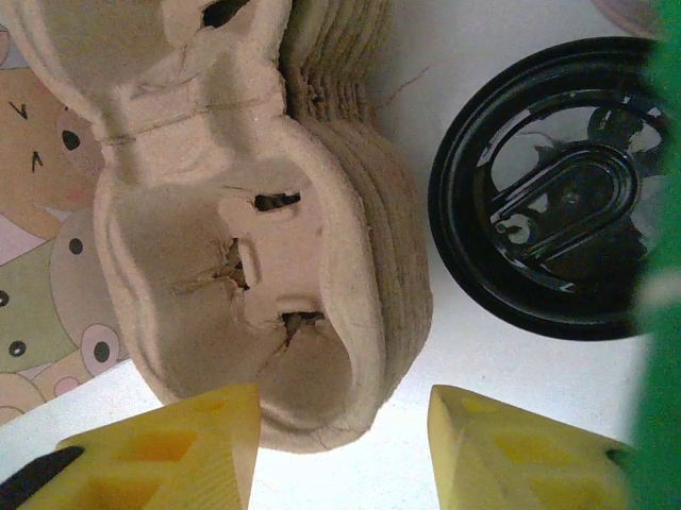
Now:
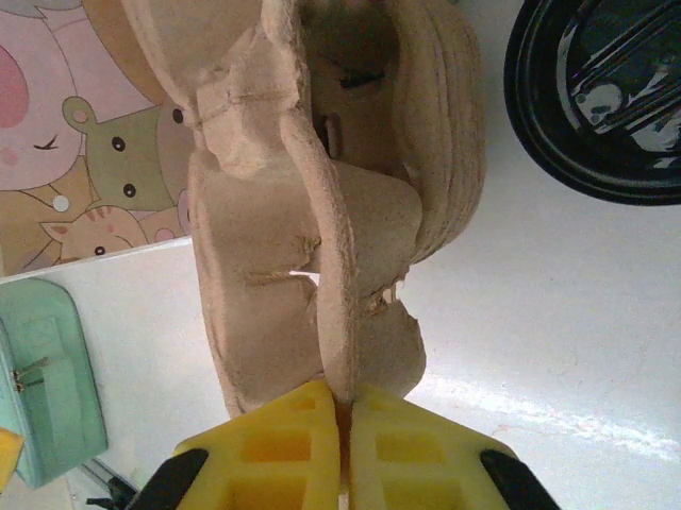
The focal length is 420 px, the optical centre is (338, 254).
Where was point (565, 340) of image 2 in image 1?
hidden
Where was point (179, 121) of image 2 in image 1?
[78, 251]
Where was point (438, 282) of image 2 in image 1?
hidden
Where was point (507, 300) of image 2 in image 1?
hidden
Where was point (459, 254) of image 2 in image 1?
hidden
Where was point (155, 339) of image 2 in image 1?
[61, 436]
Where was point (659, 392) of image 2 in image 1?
hidden
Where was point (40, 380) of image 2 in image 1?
out of view
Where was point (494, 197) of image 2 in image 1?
hidden
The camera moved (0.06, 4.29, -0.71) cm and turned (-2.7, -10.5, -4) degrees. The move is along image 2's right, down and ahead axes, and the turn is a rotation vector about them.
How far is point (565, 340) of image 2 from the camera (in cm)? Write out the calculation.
In image 1: hidden, so can't triangulate
Depth by eye ~ 19.2 cm
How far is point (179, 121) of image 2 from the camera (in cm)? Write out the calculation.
In image 1: (78, 251)
Lens distortion: small
Corrected for the turn = (78, 251) rotated by (2.7, 10.5, 4) degrees = (175, 218)
Shift in y = 218 - 121 = 97 px
Pixels from centre = 218 - 254 = -36 px
Depth = (focal length * move down - pixels from centre * move ahead) / shift = (420 * 4.29 - (-36) * (-0.71)) / 97 = (1801.8 - 25.56) / 97 = 1776.24 / 97 = 18.3 cm
